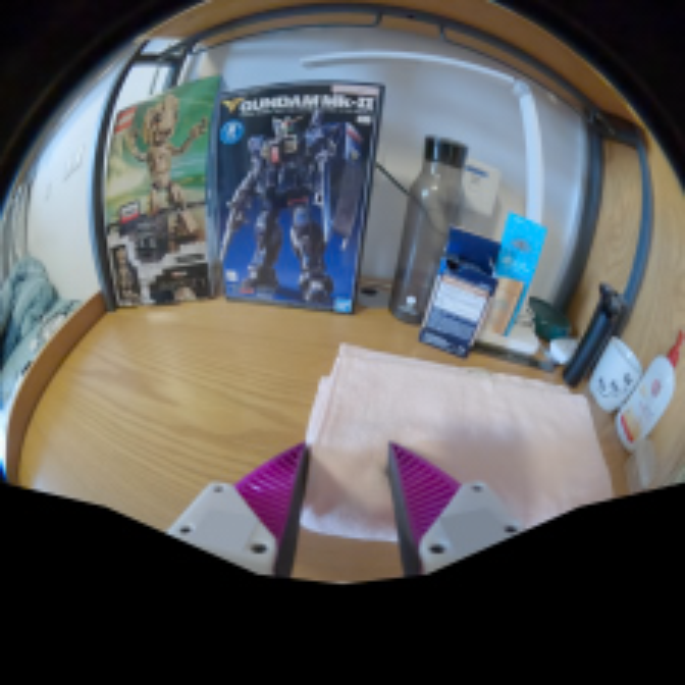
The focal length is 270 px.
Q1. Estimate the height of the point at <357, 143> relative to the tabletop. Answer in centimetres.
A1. It's 22.5 centimetres up.

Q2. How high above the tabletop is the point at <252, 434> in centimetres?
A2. Its height is 0.0 centimetres.

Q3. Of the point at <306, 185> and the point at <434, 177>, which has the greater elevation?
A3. The point at <434, 177> is higher.

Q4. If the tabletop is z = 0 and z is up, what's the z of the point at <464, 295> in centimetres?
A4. Its height is 8.1 centimetres.

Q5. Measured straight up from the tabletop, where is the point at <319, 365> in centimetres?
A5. It's 0.0 centimetres up.

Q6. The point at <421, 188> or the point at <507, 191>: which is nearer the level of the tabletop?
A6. The point at <421, 188> is lower.

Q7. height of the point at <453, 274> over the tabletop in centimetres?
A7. Its height is 10.1 centimetres.

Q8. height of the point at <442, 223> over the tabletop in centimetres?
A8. It's 14.5 centimetres up.

